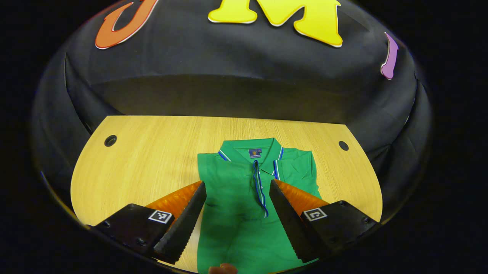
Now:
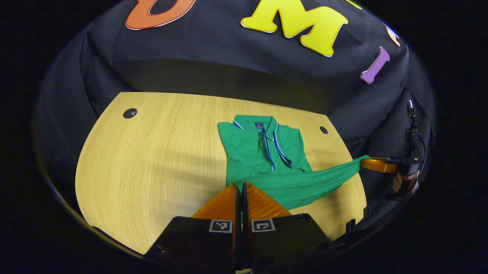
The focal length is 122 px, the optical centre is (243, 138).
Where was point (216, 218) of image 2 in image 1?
on the gripper
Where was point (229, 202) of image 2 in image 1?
on the gripper
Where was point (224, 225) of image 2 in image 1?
on the gripper
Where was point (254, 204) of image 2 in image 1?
on the gripper
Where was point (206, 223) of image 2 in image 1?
on the gripper
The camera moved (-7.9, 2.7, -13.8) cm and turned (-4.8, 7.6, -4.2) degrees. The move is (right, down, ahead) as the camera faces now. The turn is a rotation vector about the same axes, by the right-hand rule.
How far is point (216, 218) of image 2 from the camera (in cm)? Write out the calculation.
Match in image 1: it moves with the camera, so can't triangulate
Estimated depth ~ 7.4 cm
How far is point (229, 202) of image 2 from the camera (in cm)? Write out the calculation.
Match in image 1: it moves with the camera, so can't triangulate
Estimated depth ~ 10.1 cm
